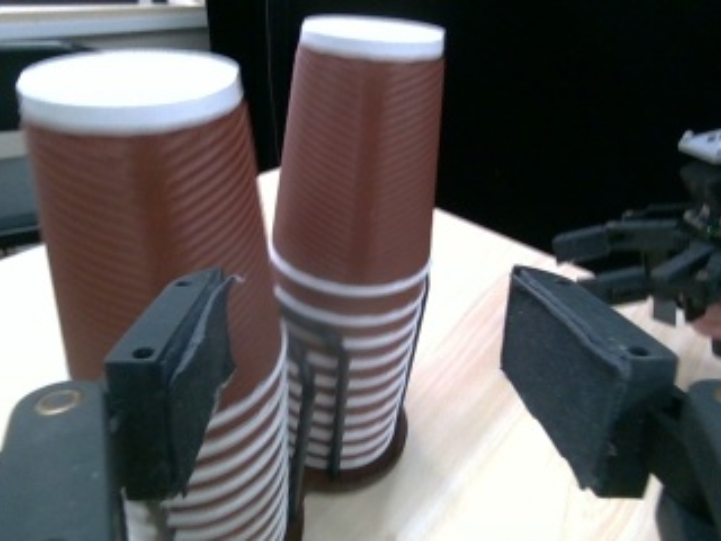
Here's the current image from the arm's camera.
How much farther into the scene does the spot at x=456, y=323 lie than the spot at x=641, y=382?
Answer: Around 390 millimeters deeper.
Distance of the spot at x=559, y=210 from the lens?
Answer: Estimated at 1368 millimeters.
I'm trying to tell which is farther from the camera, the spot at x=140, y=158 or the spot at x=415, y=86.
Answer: The spot at x=415, y=86 lies farther out.
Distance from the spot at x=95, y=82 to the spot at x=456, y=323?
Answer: About 381 millimeters.
